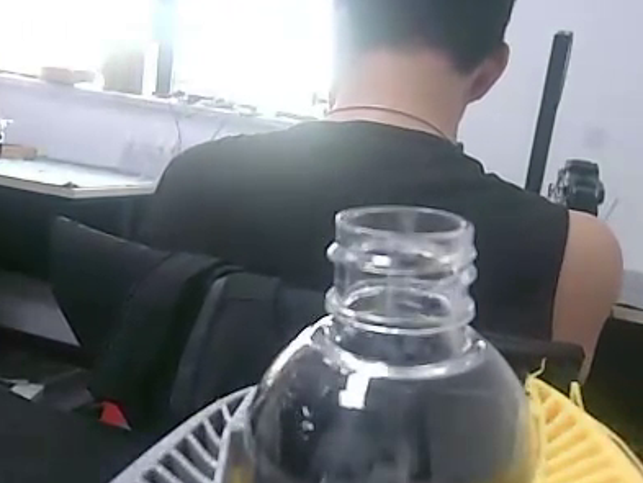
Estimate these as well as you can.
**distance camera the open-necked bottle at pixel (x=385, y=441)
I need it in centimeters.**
9.8 centimeters.

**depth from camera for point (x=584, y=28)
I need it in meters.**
2.085 meters.

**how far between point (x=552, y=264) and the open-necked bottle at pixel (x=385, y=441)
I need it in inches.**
22.2 inches.

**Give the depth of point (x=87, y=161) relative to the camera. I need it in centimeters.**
266.6 centimeters.

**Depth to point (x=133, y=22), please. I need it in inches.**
102.5 inches.

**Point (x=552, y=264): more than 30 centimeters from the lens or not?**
Yes.

